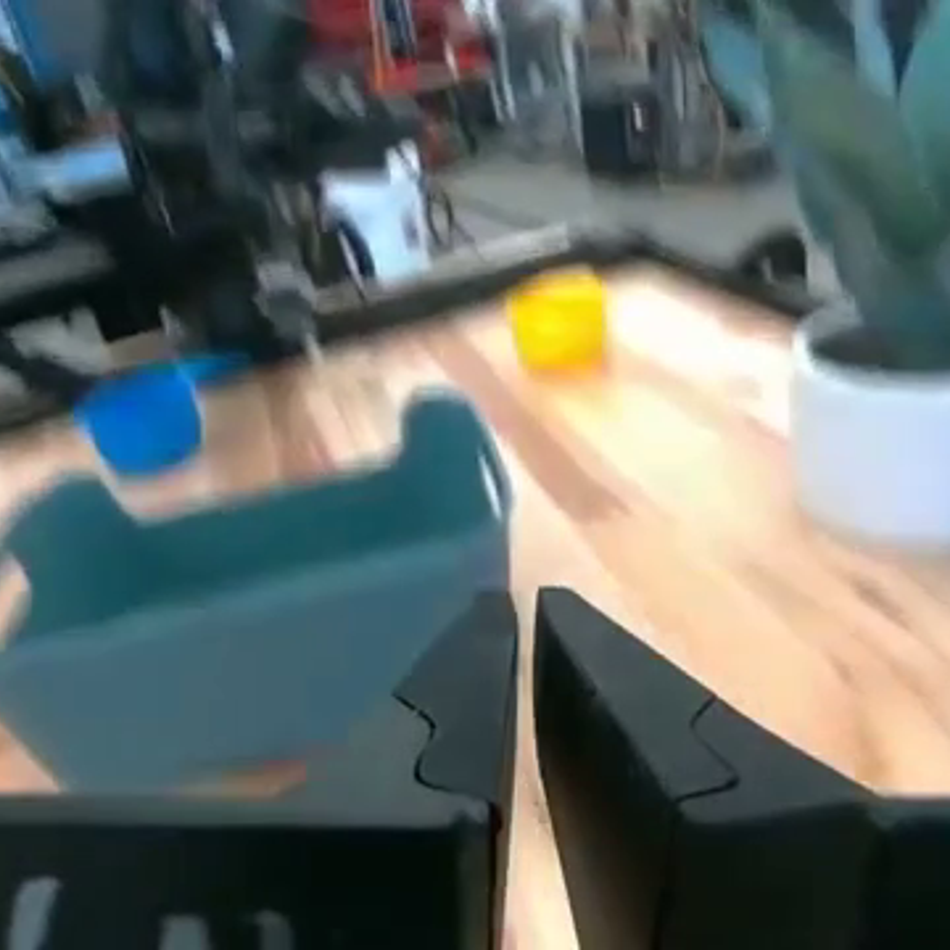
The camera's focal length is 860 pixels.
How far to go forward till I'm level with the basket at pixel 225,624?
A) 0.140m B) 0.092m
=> A)
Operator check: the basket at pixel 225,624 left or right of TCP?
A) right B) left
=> B)
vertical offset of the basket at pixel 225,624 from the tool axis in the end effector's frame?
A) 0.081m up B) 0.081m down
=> B)
